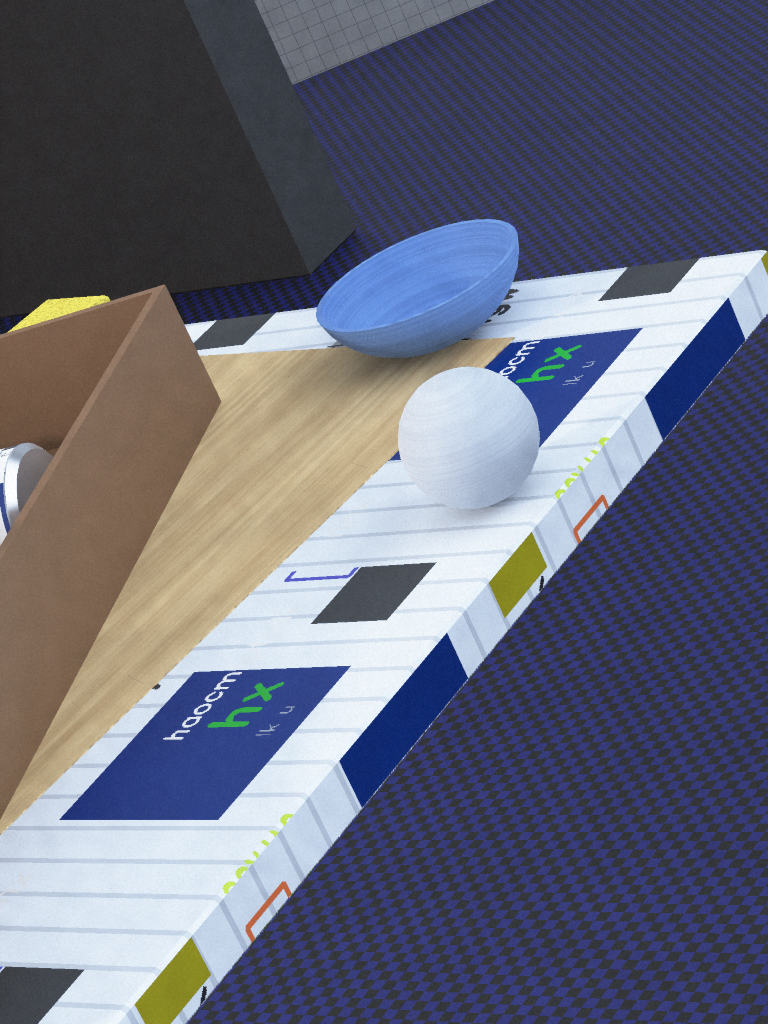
The ball width? Reply in plain English. Roughly 0.07 m.
The ball — depth? Reply in plain English. 1.52 m or so.
